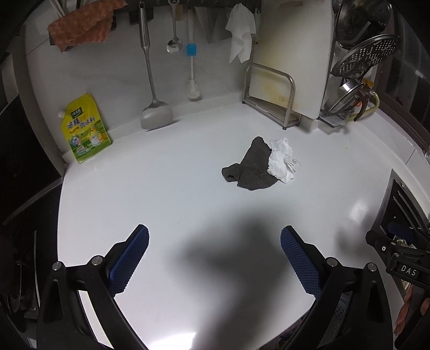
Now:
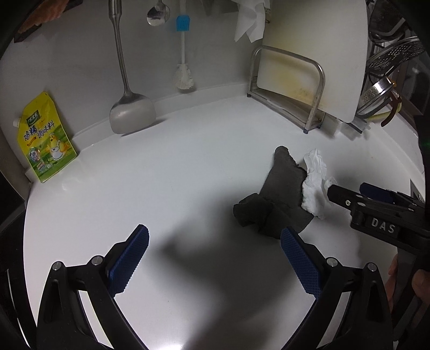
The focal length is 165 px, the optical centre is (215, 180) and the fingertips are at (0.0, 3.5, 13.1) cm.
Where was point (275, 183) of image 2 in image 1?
[250, 157]
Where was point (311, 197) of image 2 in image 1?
[274, 166]
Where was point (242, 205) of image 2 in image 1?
[227, 168]
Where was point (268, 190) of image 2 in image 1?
[246, 162]
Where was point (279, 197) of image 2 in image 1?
[253, 166]
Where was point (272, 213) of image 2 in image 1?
[245, 172]
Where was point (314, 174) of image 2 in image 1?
[277, 152]
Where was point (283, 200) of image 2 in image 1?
[255, 167]
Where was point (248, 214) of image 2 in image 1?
[230, 171]
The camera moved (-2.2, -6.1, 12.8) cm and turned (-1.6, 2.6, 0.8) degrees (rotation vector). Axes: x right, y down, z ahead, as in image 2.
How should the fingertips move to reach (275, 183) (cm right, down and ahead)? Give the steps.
In image 1: (250, 157)
Lens distortion: small
With the camera's turn undone = (250, 157) rotated by (1.6, -2.6, -0.8) degrees = (242, 152)
Disparity in x = 242 - 275 = -33 px
Pixels from centre = 242 - 215 = 27 px
Depth = (focal length × move right - pixels from centre × move ahead) / disparity = (165 × (-2.2) - 27 × 12.8) / (-33) = (-363 - 345.6) / (-33) = -708.6 / (-33) = 21.5 cm
Right of the camera ≈ 8.2 cm
Down from the camera ≈ 0.4 cm
From the fingertips = (right, down, depth) - fingertips = (8.2, 0.4, 21.5) - (0.0, 3.5, 13.1) = (8.2, -3.1, 8.4) cm
Between the fingers? no
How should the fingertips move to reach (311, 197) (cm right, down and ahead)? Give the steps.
In image 1: (274, 166)
Lens distortion: too large to triangulate
Depth ≈ 18.8 cm
Right of the camera ≈ 12.5 cm
Down from the camera ≈ 2.3 cm
From the fingertips = (right, down, depth) - fingertips = (12.5, 2.3, 18.8) - (0.0, 3.5, 13.1) = (12.5, -1.2, 5.7) cm
Between the fingers? no
